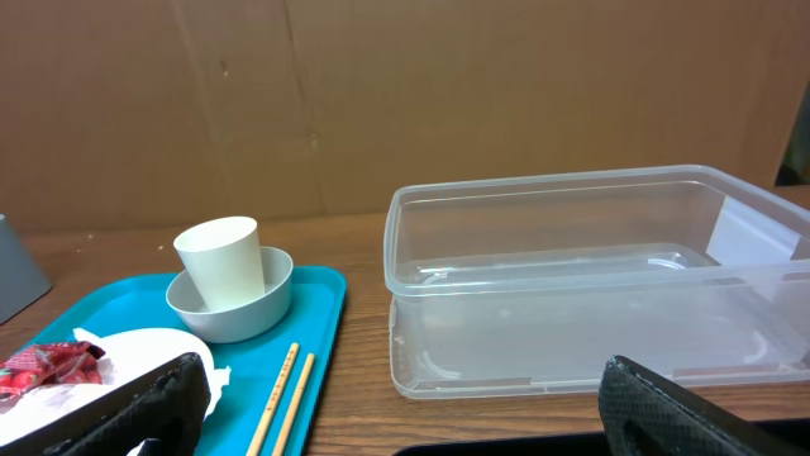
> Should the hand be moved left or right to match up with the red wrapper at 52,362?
left
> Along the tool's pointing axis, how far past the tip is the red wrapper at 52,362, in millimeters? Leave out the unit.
179
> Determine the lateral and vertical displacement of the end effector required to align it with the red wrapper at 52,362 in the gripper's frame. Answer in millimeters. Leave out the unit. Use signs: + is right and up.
[-283, -165]
